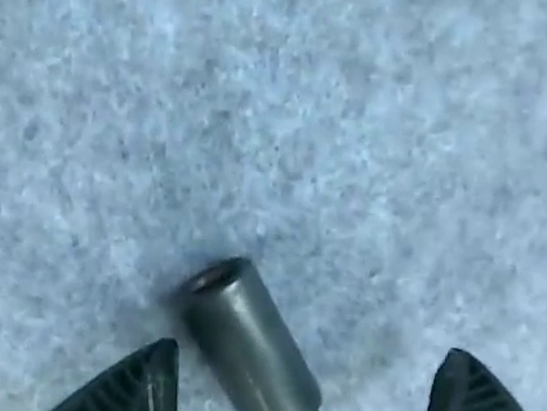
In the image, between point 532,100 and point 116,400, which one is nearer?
point 116,400

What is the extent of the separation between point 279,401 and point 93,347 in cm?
4.4

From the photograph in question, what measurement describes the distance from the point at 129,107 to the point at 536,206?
0.319 ft

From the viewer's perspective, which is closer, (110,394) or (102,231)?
(110,394)

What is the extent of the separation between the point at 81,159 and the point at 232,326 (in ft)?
0.156

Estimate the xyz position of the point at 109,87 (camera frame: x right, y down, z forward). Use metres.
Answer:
(-0.034, -0.025, 0.121)

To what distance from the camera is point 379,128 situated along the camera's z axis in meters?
0.134

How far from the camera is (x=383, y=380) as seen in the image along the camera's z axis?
14.6 cm

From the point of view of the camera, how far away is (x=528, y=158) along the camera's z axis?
142 mm

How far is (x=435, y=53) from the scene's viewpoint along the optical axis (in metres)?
0.134

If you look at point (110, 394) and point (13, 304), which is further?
point (13, 304)

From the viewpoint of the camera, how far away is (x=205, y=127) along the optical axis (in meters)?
0.127

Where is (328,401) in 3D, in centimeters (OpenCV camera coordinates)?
(1.4, 4.9, 14.4)

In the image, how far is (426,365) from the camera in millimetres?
147

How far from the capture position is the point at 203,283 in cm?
12.4

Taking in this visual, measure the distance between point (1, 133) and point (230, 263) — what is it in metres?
0.055

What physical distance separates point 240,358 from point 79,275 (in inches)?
1.60

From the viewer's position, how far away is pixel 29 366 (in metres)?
0.129

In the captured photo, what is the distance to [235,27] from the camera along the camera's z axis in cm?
12.4

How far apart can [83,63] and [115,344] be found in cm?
6.2

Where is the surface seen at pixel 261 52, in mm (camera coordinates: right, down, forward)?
(-3, -32, 126)
